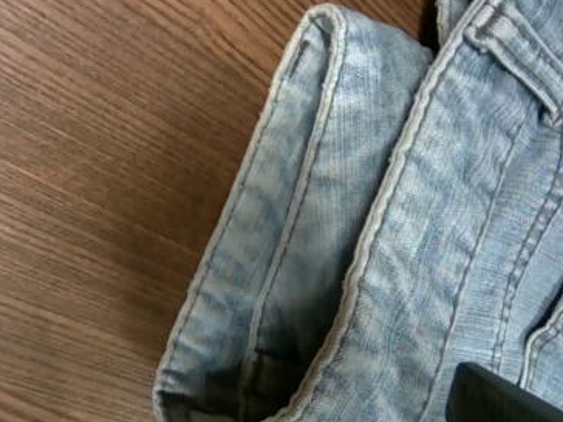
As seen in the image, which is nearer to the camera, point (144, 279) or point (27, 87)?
point (27, 87)

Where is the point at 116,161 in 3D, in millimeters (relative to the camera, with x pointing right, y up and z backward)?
(-49, 15, -143)

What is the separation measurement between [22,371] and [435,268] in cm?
12.5

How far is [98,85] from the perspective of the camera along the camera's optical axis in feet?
0.448

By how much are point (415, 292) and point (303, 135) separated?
5.5 centimetres

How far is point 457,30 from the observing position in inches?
5.52

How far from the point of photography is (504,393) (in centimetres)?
8.5

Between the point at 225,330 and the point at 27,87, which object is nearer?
the point at 27,87

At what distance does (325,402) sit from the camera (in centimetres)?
12.2

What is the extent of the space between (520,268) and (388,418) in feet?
0.238

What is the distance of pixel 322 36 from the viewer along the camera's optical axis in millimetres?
149

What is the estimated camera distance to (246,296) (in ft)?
0.515

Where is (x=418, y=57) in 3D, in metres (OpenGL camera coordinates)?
(0.039, 0.045, -0.153)

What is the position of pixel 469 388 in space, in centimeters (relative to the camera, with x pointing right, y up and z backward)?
(3.3, -3.1, -9.4)

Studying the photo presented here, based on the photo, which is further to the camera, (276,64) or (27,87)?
(276,64)

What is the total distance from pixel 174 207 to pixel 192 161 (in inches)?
0.61

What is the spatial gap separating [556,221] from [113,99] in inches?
5.83

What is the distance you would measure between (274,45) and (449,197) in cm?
6.8

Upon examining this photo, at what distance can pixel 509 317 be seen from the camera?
6.97 inches

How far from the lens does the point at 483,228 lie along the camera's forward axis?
0.156 meters

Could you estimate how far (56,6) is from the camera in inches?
5.04
